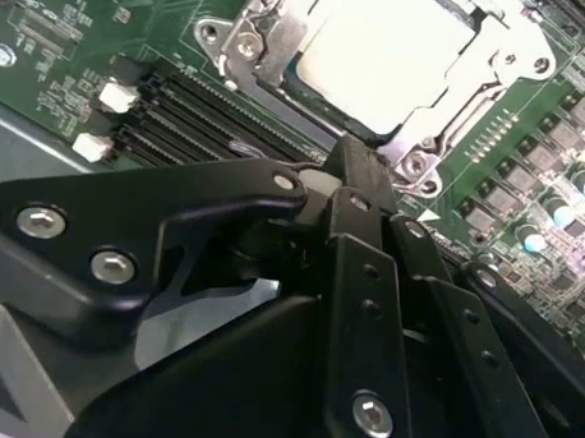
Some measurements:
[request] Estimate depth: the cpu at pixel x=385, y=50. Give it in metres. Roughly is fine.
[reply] 0.16 metres
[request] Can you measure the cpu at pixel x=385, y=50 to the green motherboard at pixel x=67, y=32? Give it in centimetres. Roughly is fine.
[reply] 10 centimetres
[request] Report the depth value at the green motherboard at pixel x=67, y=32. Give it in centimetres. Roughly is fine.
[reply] 17 centimetres
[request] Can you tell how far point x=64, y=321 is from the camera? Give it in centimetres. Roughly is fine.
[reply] 7 centimetres
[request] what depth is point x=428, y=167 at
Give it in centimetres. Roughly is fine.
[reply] 18 centimetres
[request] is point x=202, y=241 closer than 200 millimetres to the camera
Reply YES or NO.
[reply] YES
